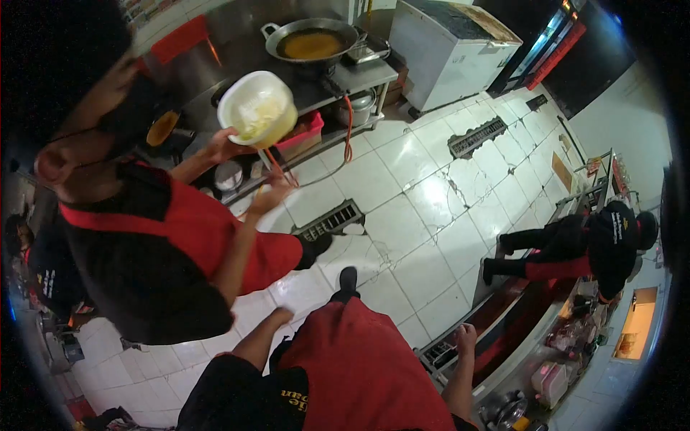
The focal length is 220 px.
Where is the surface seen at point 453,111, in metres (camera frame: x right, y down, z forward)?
(1.124, -1.051, 1.817)

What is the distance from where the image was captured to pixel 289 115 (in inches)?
20.43

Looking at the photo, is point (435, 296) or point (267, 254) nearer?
point (267, 254)

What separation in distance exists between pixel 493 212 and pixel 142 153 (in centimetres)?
261.3

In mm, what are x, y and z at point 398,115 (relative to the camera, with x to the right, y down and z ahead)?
(511, -889, 1754)

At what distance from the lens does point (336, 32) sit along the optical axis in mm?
891

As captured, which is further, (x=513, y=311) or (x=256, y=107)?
(x=513, y=311)

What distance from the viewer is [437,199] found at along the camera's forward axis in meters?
1.628

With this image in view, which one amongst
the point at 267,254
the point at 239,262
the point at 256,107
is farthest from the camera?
the point at 267,254

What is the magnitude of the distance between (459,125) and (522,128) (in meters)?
1.100

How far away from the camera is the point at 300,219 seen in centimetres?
157.5

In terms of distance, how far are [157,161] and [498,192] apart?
2583mm

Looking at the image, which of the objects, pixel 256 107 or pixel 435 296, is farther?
pixel 435 296

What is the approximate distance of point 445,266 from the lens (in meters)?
1.519

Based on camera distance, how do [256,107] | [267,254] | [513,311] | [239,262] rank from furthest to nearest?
[513,311] → [267,254] → [256,107] → [239,262]

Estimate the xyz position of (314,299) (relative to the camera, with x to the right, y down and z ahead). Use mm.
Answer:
(-173, 548, 1399)

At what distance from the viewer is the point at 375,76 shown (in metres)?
1.179

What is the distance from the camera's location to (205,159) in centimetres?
48.7

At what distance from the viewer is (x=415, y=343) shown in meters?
1.389

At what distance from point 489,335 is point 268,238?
132.2 centimetres

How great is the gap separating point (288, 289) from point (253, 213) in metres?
1.099

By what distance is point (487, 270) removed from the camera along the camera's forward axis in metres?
1.512

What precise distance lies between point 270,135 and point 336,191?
3.550 feet
